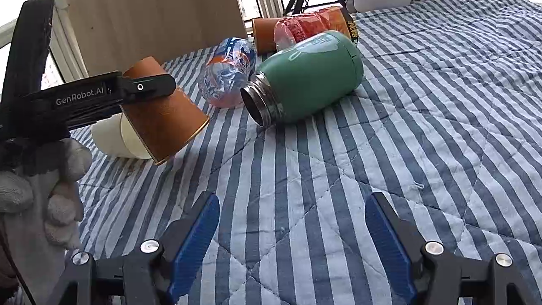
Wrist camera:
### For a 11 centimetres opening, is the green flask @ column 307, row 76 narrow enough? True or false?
true

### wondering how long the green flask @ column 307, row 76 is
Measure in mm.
130

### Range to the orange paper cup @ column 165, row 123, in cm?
19.7

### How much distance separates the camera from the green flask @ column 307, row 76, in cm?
23.8

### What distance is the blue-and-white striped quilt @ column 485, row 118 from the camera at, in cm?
20.0

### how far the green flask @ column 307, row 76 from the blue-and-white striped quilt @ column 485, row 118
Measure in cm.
18.4

